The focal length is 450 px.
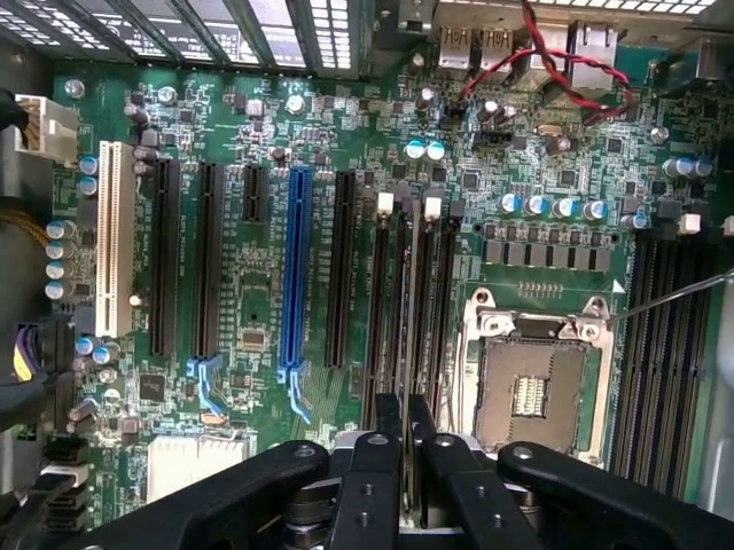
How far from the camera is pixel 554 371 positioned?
0.217 meters

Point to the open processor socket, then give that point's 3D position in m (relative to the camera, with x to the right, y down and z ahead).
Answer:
(533, 384), at (0.081, 0.051, 0.218)

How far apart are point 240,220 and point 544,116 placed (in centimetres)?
15.0

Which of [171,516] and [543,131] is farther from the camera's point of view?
[543,131]

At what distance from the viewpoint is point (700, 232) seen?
7.88 inches

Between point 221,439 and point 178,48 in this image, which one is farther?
point 221,439

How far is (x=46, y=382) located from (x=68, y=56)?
0.144 metres

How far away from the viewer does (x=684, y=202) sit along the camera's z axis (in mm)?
213

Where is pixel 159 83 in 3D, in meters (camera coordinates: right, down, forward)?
(-0.094, -0.090, 0.205)

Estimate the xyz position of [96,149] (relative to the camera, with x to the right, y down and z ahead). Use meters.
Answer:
(-0.124, -0.060, 0.205)

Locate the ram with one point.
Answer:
[404,327]

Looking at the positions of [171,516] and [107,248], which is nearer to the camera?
[171,516]

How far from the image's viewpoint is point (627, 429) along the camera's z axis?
21.8 centimetres

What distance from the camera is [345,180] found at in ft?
0.660

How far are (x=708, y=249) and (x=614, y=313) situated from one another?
0.173 ft

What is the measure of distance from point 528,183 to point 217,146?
0.146 meters

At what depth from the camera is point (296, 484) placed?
0.319ft

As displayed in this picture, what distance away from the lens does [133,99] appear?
0.205 meters

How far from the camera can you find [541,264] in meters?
0.208

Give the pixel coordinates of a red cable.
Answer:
(562, 71)
